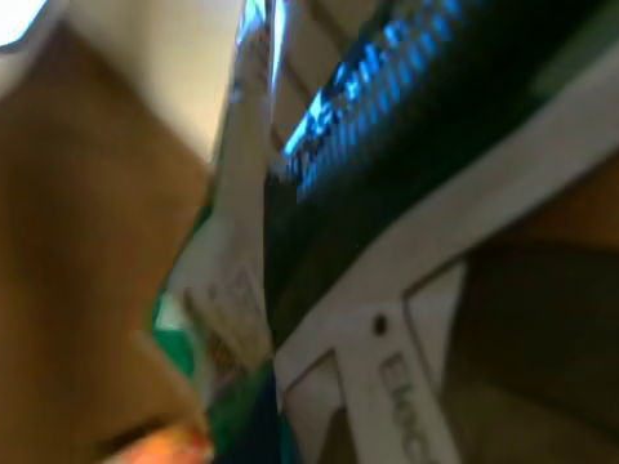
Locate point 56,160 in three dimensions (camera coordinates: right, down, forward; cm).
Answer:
(-22.3, -6.3, 36.7)

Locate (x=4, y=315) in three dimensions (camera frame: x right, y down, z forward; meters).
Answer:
(-0.240, 0.065, 0.328)

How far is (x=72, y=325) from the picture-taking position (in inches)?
14.71

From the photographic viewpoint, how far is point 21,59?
10.95 inches

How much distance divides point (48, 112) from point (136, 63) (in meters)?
0.095

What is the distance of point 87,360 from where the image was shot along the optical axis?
0.383m

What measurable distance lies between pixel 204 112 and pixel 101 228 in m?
0.160

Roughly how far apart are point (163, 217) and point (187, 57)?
173 millimetres

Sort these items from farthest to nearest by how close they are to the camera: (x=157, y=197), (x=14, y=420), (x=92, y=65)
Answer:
(x=157, y=197) → (x=92, y=65) → (x=14, y=420)

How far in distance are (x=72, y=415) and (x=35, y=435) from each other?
0.101ft

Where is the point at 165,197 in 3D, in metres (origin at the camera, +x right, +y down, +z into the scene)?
(-0.161, -0.038, 0.469)

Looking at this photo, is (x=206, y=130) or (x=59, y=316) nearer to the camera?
(x=59, y=316)

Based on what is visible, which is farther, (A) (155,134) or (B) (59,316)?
(A) (155,134)

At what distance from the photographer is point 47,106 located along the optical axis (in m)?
0.363

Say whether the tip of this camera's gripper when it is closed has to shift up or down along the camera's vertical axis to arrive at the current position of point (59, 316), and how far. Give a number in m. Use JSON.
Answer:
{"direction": "down", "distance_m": 0.039}

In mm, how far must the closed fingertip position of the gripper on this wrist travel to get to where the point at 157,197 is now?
406

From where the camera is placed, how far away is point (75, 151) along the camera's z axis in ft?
1.254

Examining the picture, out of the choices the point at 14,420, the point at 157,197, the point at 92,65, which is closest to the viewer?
the point at 14,420

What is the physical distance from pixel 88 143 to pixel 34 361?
0.647 ft

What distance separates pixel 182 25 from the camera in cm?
35.2

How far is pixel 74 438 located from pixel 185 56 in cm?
35.8

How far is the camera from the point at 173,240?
47.5 centimetres

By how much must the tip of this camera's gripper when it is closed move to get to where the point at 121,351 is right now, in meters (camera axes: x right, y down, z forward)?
(-0.186, 0.083, 0.318)

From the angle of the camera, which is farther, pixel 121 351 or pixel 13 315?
pixel 121 351

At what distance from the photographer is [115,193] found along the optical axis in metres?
0.416

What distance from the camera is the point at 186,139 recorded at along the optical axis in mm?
496
